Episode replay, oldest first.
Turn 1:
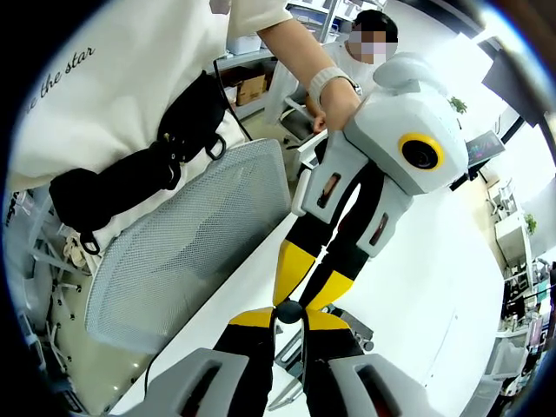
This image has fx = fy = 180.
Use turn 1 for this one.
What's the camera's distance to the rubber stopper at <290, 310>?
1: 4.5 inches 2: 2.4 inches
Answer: 1
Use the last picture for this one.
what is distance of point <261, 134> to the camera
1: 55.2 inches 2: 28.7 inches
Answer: 1
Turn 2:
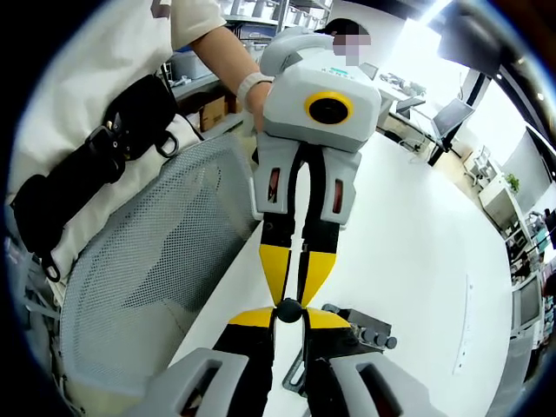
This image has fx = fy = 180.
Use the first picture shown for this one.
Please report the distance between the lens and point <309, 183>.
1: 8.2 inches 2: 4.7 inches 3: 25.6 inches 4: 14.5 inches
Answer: 2
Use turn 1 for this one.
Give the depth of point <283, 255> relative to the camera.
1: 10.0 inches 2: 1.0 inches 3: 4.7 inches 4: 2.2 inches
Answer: 3
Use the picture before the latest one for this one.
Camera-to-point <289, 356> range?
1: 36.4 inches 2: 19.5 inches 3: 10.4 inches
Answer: 3
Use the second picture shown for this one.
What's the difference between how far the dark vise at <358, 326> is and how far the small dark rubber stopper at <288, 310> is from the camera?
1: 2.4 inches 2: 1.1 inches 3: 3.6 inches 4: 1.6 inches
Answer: 3
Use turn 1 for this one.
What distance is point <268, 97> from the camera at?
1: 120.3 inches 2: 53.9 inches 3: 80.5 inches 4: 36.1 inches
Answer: 4
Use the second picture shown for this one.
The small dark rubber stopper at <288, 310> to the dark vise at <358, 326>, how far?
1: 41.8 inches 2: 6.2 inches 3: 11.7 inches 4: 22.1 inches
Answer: 2
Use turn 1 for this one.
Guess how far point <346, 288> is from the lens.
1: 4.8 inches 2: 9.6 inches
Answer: 1
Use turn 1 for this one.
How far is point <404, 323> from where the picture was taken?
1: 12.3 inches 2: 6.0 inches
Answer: 1
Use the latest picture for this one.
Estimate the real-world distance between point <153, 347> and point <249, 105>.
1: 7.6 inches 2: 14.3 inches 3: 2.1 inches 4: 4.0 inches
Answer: 2
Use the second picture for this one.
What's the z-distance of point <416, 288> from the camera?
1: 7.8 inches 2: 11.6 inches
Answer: 2
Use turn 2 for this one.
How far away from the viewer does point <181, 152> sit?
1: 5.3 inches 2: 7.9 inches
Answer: 2
